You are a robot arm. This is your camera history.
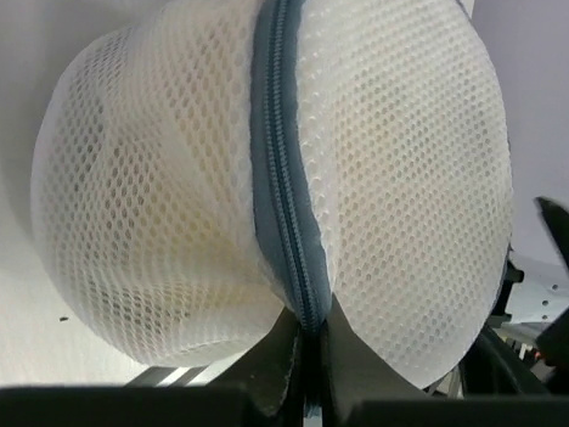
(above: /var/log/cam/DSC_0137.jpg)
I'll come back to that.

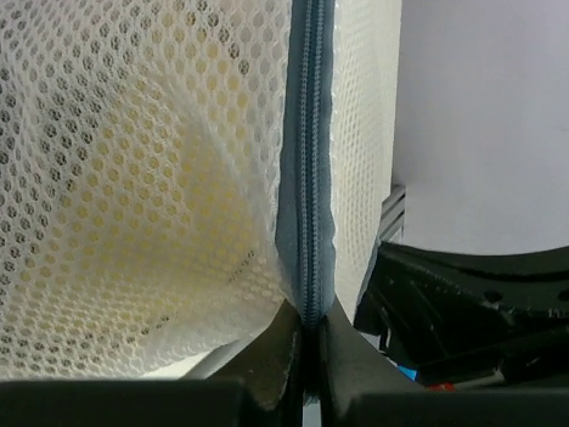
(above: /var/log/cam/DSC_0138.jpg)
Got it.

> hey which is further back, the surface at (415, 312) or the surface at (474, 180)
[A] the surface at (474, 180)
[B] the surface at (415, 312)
A
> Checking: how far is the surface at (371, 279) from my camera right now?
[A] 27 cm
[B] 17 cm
A
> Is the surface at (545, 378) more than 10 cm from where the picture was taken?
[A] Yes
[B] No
A
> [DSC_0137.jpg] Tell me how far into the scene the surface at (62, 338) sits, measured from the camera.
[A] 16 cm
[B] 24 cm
B
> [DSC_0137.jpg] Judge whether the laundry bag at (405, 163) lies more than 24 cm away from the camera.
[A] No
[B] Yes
A
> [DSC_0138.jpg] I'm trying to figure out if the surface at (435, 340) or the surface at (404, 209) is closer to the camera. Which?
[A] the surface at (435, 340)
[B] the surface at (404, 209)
A
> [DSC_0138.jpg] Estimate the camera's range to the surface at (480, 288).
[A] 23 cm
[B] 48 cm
A
